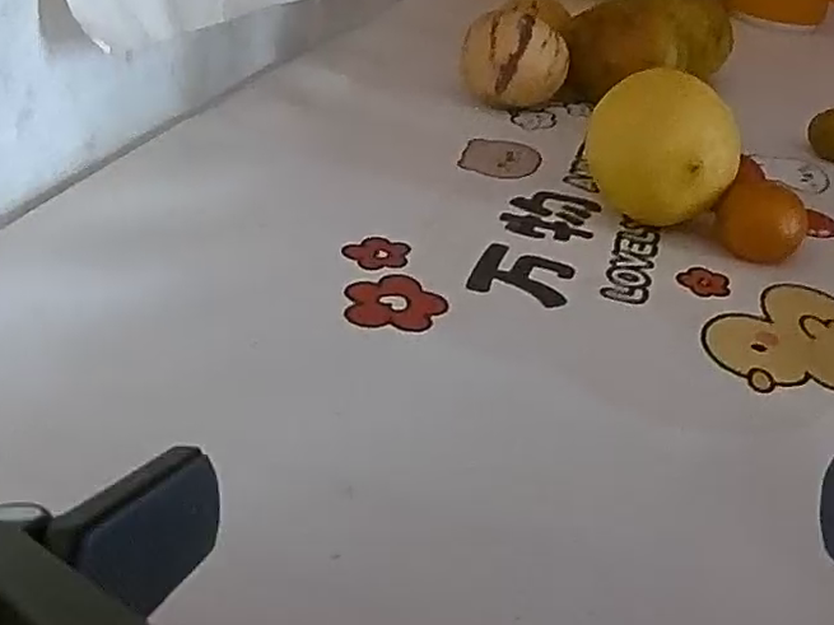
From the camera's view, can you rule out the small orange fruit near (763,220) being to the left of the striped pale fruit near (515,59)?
yes
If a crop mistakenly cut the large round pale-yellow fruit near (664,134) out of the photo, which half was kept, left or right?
left
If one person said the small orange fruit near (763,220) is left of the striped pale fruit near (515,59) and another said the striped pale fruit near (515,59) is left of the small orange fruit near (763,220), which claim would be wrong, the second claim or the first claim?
the first claim
